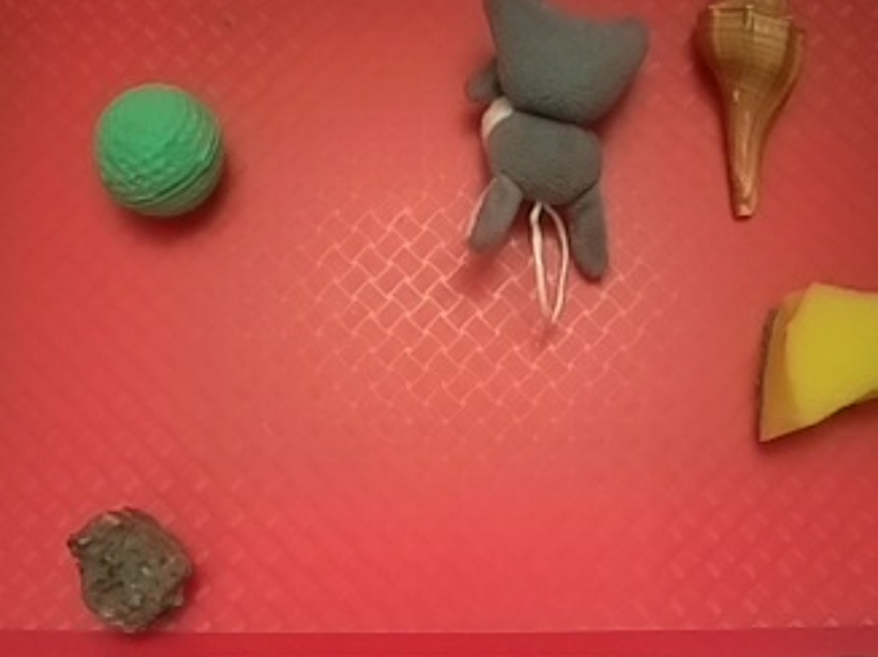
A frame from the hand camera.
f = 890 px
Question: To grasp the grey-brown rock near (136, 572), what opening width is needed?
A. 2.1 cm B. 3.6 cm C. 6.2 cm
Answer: B

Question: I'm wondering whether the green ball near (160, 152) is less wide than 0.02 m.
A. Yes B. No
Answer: B

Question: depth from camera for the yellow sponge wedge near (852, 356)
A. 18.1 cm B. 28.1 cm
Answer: B

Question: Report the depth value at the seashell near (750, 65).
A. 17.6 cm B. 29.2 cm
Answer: B

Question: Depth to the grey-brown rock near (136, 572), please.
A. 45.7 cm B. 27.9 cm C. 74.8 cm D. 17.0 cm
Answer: B

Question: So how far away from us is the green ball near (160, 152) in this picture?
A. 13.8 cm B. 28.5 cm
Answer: B

